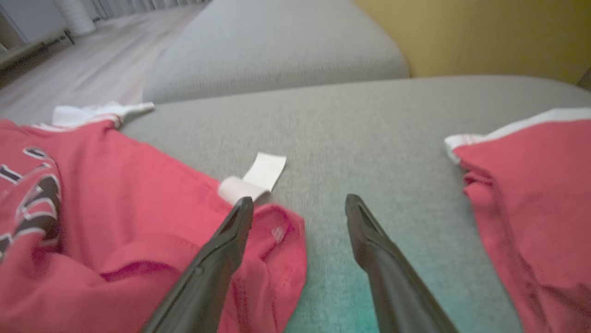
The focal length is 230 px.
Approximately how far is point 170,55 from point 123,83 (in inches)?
44.69

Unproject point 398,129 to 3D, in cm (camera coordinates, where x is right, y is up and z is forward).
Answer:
(9.3, 5.1, 20.7)

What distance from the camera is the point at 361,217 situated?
0.09 metres

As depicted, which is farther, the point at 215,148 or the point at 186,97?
the point at 186,97

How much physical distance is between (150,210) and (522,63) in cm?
55.4

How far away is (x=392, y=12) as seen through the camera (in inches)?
20.70

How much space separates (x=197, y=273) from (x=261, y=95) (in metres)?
0.26

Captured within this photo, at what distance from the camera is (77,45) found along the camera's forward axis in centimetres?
201.1

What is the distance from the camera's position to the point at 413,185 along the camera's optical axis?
0.531 feet

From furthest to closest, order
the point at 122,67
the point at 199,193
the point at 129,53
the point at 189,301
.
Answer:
the point at 129,53, the point at 122,67, the point at 199,193, the point at 189,301

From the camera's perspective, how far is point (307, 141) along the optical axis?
0.658 ft

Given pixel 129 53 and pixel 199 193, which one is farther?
pixel 129 53

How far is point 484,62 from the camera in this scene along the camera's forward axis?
0.36 m

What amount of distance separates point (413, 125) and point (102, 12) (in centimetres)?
406.6

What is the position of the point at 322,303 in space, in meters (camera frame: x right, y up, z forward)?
(0.013, -0.060, 0.116)

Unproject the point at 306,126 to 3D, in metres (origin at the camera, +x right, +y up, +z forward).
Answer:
(0.011, 0.056, 0.218)

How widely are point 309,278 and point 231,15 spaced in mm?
727

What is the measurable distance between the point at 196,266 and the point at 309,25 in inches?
22.50

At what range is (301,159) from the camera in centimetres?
18.5

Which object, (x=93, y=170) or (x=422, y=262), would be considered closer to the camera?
(x=422, y=262)

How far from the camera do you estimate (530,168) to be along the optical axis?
12.2 centimetres

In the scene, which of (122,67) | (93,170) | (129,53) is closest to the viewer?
(93,170)

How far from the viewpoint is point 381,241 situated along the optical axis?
78 mm
